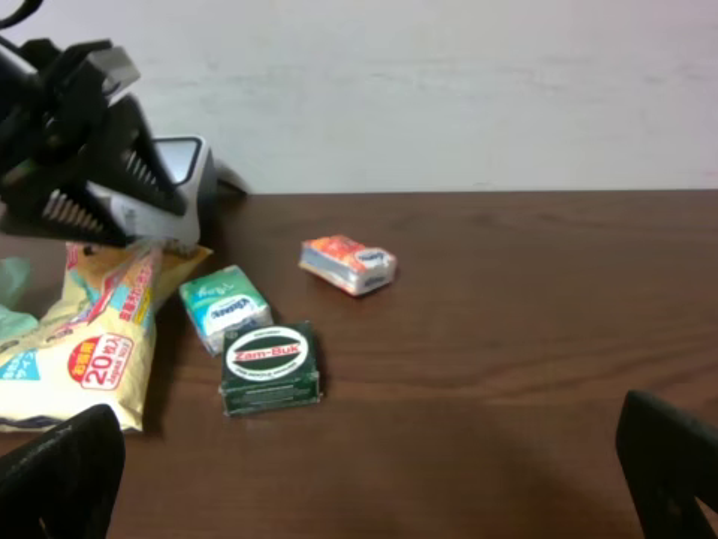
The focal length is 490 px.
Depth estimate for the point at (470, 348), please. Close to 35.8 centimetres.
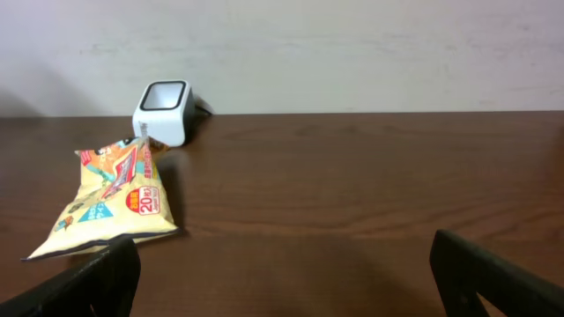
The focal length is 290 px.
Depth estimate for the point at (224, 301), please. Close to 25.6 centimetres.
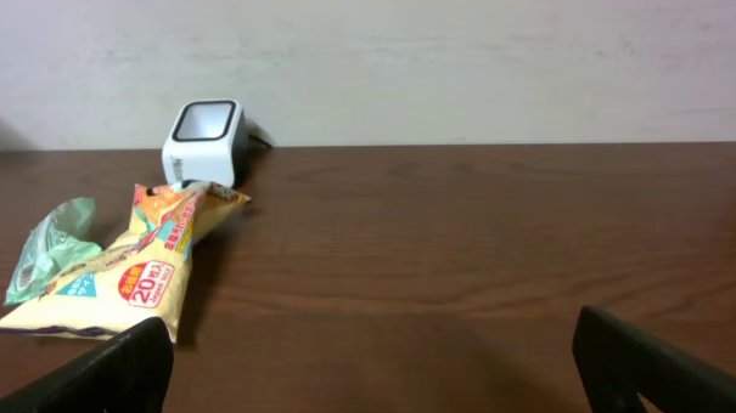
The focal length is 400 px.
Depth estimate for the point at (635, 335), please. Close to 7.5 centimetres.
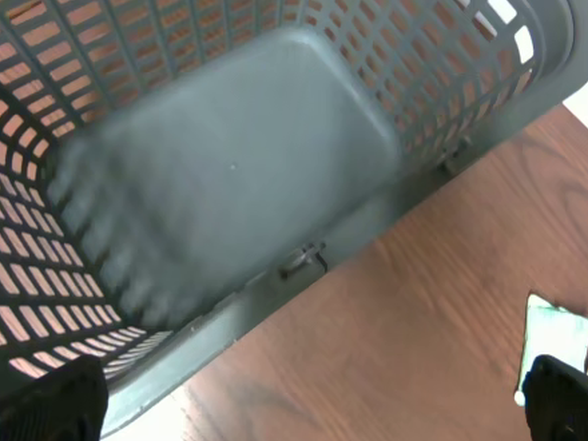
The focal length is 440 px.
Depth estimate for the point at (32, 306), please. Close to 29.5 centimetres.
